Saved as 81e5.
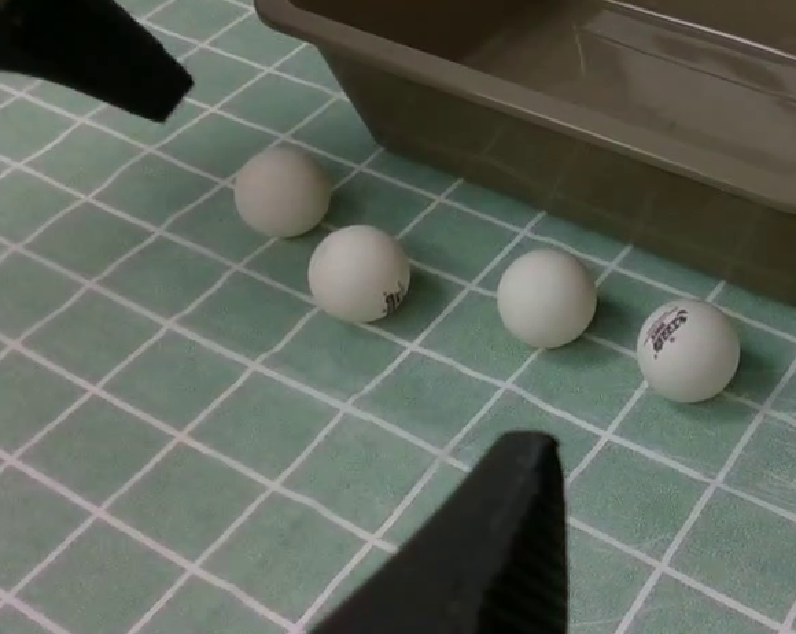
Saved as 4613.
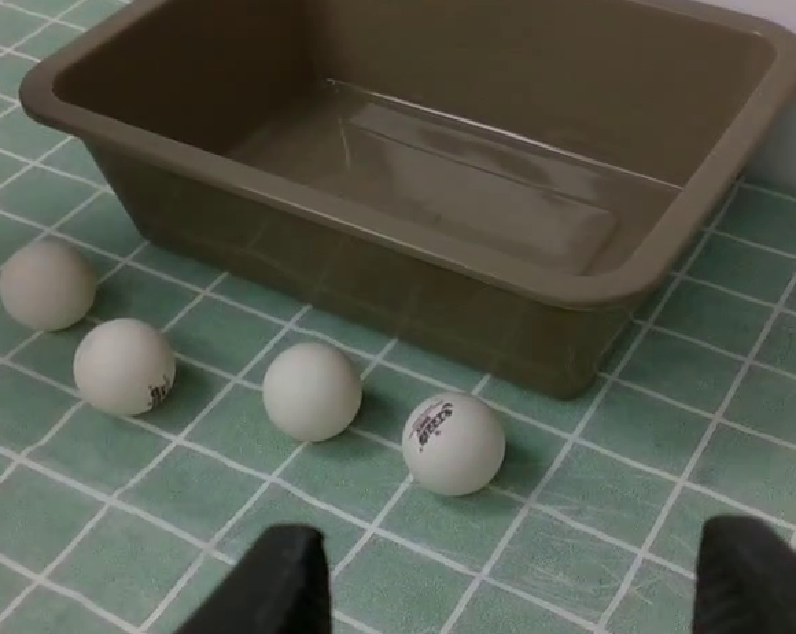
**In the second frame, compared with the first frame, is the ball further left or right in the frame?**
left

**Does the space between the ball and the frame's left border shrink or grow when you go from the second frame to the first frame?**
grow

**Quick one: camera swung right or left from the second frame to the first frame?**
left

